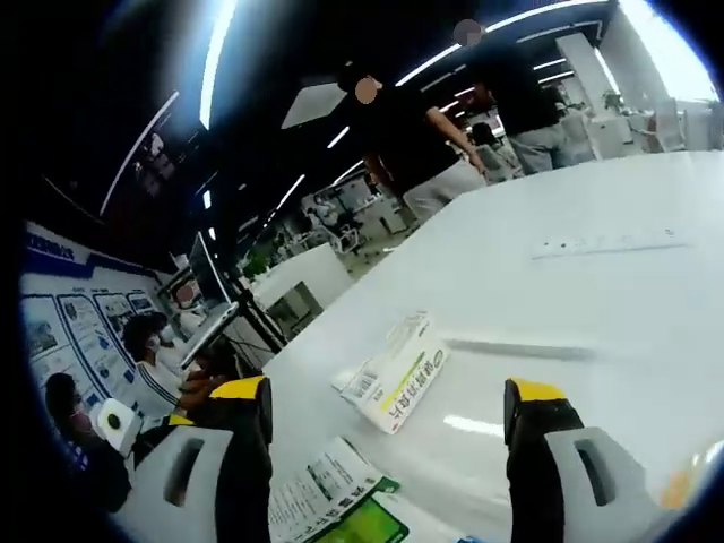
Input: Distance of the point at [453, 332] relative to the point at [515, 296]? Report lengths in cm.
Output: 9.2
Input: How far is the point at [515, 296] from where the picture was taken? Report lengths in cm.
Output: 27.0
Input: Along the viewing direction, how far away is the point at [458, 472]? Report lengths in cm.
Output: 13.3
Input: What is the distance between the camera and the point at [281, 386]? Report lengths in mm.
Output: 388
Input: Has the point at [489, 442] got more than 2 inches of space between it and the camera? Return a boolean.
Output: true
